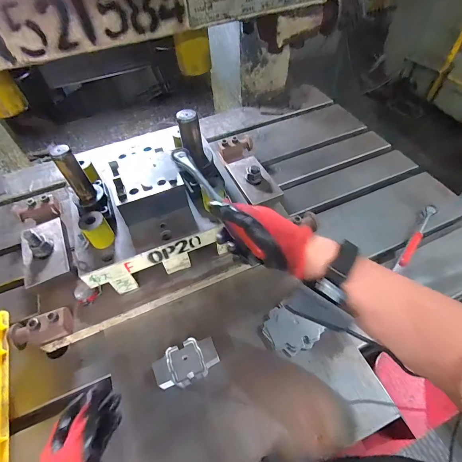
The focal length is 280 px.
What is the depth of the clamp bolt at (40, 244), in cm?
54.7
